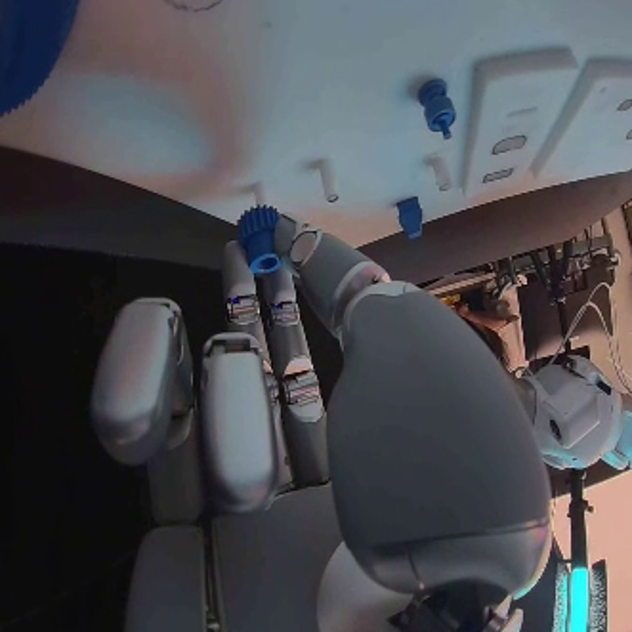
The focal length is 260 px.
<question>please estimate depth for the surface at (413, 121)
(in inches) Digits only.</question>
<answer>4.5</answer>
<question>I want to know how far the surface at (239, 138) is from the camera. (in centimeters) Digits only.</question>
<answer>10.6</answer>
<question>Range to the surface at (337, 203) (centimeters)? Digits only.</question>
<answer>18.2</answer>
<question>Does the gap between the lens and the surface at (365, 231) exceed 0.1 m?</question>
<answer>Yes</answer>
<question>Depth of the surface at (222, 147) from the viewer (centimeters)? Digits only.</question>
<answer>10.9</answer>
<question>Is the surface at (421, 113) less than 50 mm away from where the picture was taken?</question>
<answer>No</answer>
